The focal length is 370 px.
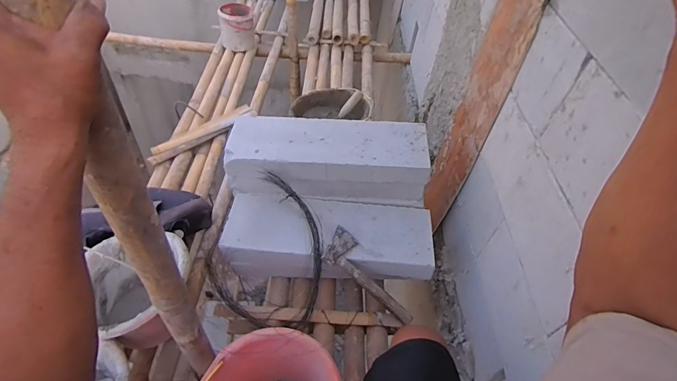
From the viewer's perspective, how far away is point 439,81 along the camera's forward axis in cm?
153.9

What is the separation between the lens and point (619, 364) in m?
0.256

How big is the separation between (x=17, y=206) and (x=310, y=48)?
78.67 inches

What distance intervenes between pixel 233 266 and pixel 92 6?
2.821 feet

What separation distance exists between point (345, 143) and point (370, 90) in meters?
0.879

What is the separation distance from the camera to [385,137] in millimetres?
1111

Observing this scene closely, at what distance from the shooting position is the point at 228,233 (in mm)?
1068

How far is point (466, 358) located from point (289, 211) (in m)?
0.680

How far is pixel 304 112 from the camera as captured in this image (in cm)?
147.0

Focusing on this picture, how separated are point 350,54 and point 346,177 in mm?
1259

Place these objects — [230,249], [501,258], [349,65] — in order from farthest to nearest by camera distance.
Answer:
[349,65] → [230,249] → [501,258]

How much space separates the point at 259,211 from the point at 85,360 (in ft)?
2.545

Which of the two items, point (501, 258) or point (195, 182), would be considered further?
point (195, 182)

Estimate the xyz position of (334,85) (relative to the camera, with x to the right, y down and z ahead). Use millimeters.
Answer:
(-19, -552, 1929)

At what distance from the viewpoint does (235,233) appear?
106.6cm

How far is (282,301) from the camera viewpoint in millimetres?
1118

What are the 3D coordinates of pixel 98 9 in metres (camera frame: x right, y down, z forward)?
(-0.206, -0.155, 0.316)

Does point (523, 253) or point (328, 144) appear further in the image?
point (328, 144)

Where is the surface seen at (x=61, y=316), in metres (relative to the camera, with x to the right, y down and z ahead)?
(-0.230, 0.105, 0.307)

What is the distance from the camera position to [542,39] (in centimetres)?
81.3

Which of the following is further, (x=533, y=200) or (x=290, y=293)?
(x=290, y=293)

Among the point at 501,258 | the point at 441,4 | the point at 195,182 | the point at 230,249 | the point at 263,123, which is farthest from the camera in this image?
the point at 441,4

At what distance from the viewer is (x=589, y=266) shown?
0.335 m
